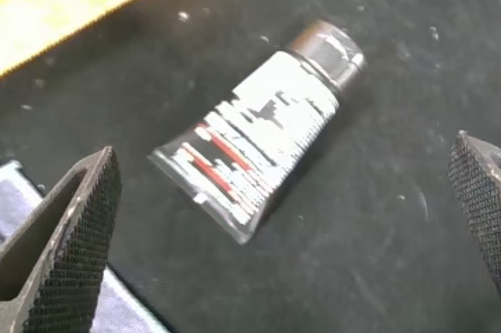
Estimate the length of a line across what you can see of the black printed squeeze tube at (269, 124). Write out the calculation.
Real size ~ 13.1 cm
Opposite edges: (195, 201), (350, 40)
Apparent size = sqrt((350 - 195)**2 + (201 - 40)**2) = 223 px
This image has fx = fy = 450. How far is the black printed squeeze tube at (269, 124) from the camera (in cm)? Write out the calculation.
Depth = focal length * real size / apparent size = 450 * 13.1 / 223 = 26.4 cm
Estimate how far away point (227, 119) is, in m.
0.261
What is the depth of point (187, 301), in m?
0.251
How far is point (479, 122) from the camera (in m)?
0.300
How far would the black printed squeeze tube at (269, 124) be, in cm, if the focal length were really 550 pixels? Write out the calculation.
Depth = focal length * real size / apparent size = 550 * 13.1 / 223 = 32.3 cm
